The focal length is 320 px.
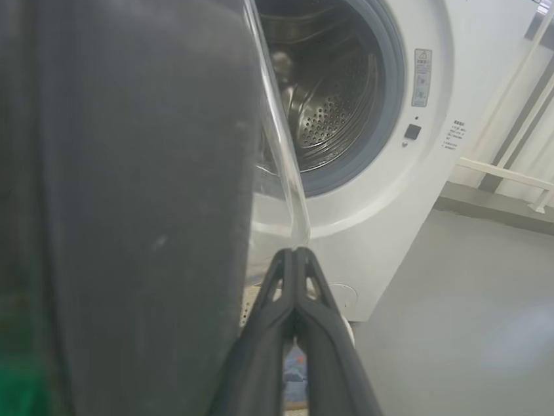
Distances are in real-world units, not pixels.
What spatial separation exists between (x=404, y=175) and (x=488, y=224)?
1114 millimetres

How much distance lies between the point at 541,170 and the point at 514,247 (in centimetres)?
40.7

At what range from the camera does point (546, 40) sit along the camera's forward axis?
1.109 m

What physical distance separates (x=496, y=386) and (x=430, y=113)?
62.1 cm

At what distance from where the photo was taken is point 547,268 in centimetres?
115.6

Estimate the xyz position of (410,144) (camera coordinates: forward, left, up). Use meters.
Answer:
(0.507, -0.215, 0.102)

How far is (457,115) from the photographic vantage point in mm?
467

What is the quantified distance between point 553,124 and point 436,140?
47.30 inches

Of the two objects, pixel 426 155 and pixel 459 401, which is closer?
pixel 426 155

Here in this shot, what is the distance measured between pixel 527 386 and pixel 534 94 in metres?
1.176

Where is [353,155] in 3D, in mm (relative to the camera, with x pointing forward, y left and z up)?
(521, -125, 85)

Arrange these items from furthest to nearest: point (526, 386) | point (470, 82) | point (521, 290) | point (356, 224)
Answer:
point (521, 290), point (526, 386), point (356, 224), point (470, 82)

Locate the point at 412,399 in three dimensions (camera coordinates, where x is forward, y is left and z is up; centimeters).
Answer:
(60.9, -25.8, -36.8)

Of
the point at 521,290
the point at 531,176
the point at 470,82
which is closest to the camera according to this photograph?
the point at 470,82

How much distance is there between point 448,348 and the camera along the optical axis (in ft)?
2.421

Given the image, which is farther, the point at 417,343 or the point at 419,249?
the point at 419,249

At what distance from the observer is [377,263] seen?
62.4 centimetres

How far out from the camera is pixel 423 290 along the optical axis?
2.952ft

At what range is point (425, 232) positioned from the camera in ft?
3.883

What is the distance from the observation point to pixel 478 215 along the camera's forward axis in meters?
1.407

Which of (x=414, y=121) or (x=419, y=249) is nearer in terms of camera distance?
(x=414, y=121)

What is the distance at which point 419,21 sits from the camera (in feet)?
1.337

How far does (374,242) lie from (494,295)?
635 mm
